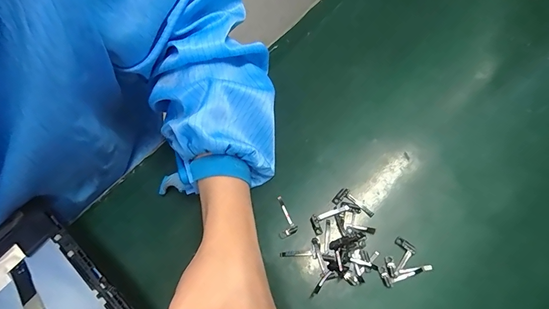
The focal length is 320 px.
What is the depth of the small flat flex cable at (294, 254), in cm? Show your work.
Endpoints: (279, 254), (312, 253)
Physical span ≈ 2.9 cm
Span in pixels = √((312 - 279)² + (254 - 253)²) = 33 px
Depth = focal length × physical span / span in pixels = 320 × 2.9 / 33 = 28.1 cm
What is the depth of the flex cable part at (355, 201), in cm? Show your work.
Endpoints: (341, 188), (372, 217)
Physical span ≈ 3.9 cm
Span in pixels = √((372 - 341)² + (217 - 188)²) = 42 px
Depth = focal length × physical span / span in pixels = 320 × 3.9 / 42 = 29.7 cm
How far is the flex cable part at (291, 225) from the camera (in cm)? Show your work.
Endpoints: (280, 195), (282, 238)
Physical span ≈ 4.0 cm
Span in pixels = √((282 - 280)² + (238 - 195)²) = 43 px
Depth = focal length × physical span / span in pixels = 320 × 4.0 / 43 = 29.8 cm
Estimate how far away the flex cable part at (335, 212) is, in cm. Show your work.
Endpoints: (313, 231), (357, 206)
Physical span ≈ 4.6 cm
Span in pixels = √((357 - 313)² + (231 - 206)²) = 51 px
Depth = focal length × physical span / span in pixels = 320 × 4.6 / 51 = 28.9 cm
